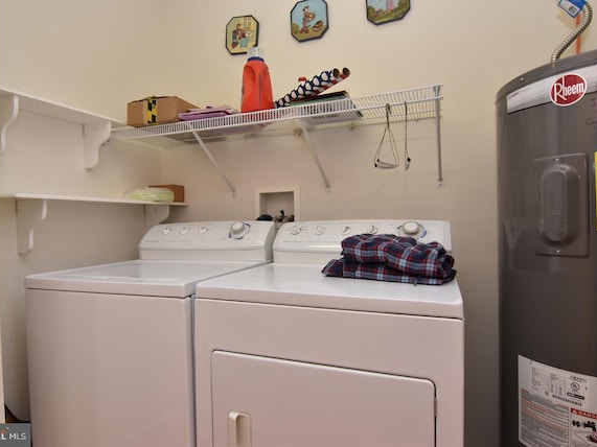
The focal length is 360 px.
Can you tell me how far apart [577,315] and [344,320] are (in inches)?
25.5

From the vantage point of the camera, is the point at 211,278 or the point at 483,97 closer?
the point at 211,278

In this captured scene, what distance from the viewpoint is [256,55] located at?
5.38 ft

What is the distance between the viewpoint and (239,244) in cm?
160

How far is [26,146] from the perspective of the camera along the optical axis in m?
1.41

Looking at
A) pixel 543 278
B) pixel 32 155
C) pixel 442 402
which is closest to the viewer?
pixel 442 402

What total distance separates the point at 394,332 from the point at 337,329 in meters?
0.14

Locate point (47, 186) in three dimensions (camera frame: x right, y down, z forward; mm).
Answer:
(-1057, -156, 1491)

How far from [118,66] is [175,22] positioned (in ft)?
1.70

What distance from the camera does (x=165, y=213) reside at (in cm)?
203

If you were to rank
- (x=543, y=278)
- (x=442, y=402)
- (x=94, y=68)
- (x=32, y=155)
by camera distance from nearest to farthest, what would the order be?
(x=442, y=402) → (x=543, y=278) → (x=32, y=155) → (x=94, y=68)

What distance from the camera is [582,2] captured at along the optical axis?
1.32m

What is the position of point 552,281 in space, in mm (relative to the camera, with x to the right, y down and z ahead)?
(715, 164, 1019)

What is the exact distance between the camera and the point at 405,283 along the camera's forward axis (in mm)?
1029

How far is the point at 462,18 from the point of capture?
160 centimetres

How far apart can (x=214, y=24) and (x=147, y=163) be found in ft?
2.90

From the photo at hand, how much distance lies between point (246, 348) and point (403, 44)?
152 cm

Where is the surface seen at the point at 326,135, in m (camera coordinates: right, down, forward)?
(0.14, -0.45, 1.82)

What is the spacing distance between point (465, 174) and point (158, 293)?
1345 mm

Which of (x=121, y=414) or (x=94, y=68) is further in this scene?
(x=94, y=68)

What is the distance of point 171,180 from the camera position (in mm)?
2142

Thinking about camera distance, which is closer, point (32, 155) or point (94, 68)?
point (32, 155)

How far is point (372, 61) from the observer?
1.74 meters
